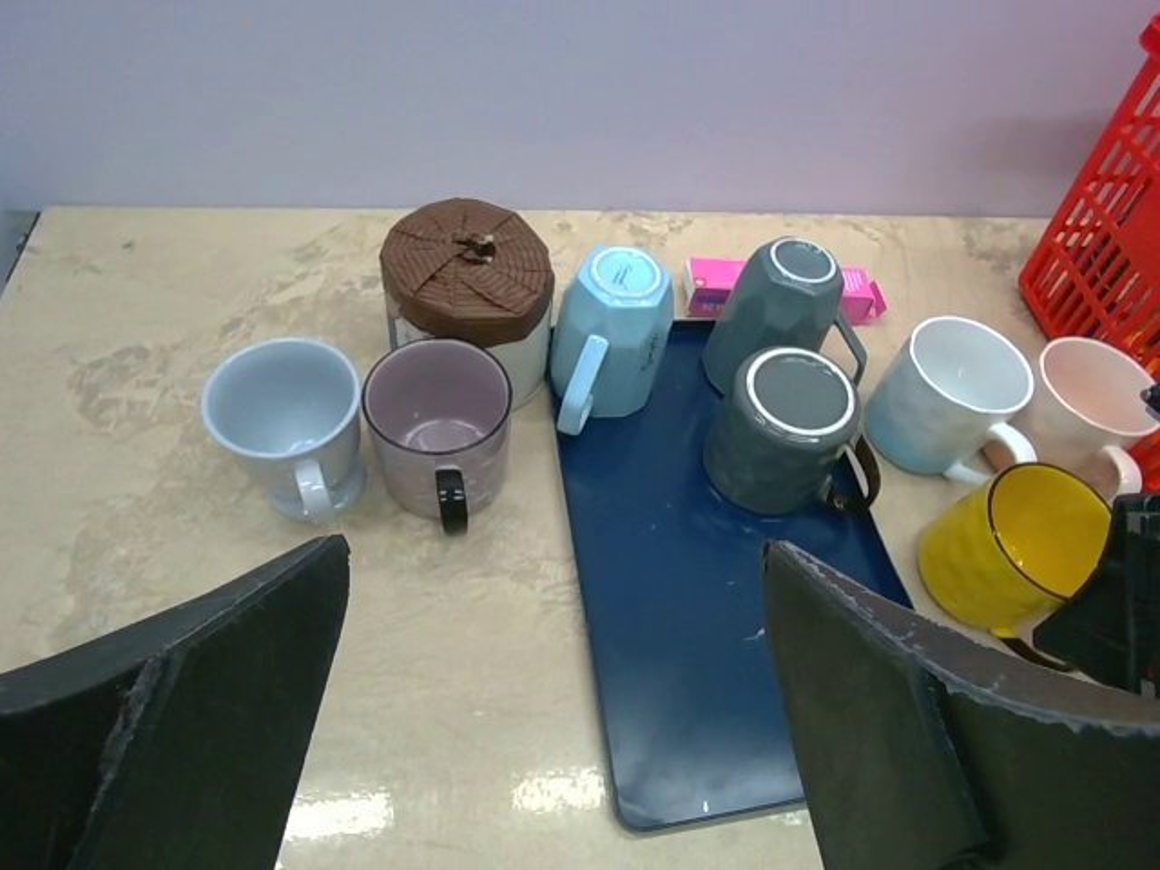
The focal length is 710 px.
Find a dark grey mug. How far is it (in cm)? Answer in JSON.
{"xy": [787, 421], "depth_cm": 43.9}
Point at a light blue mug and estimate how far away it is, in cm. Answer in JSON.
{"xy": [613, 325], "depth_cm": 45.7}
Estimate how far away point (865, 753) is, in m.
0.095
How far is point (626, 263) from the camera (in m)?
0.468
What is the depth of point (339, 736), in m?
0.388
